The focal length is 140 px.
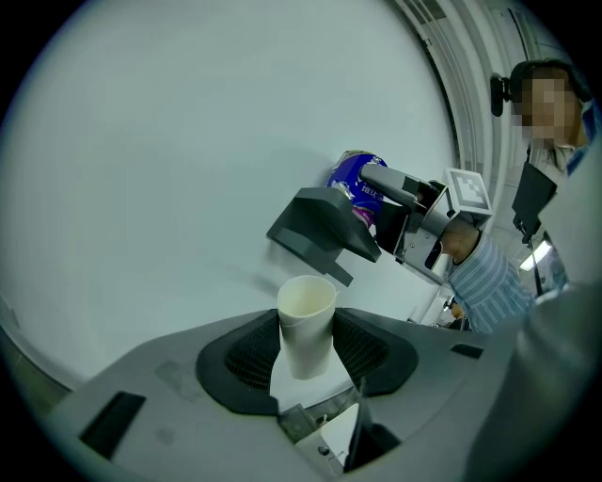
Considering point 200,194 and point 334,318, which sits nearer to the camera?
point 334,318

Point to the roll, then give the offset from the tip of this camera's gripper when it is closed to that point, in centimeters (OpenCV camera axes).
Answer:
(353, 184), offset (5.9, -12.9, 6.8)

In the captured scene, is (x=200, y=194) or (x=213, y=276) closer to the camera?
(x=200, y=194)

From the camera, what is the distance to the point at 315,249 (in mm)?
172

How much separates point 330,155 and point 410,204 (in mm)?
161

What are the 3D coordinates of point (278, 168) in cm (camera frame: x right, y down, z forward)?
(-3.6, -10.9, 19.9)

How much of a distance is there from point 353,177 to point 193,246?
0.241 metres

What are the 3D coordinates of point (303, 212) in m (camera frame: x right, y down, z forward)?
(0.000, -0.048, 0.237)

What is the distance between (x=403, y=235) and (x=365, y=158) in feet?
0.426

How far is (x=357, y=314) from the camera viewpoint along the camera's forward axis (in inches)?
2.94

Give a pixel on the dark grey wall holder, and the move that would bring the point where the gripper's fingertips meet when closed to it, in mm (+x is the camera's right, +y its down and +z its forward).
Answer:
(315,227), offset (15, -77, 149)

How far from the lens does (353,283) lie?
38.1 centimetres

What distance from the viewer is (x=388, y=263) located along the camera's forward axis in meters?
0.467

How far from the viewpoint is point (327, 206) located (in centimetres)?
17.9

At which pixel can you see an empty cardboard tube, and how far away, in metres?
[306,325], 0.078 metres

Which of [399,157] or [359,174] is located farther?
[399,157]

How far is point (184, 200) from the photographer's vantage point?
0.492ft

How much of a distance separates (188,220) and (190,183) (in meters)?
0.050

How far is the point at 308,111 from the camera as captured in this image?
190 millimetres

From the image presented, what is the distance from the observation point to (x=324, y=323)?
8.2 centimetres
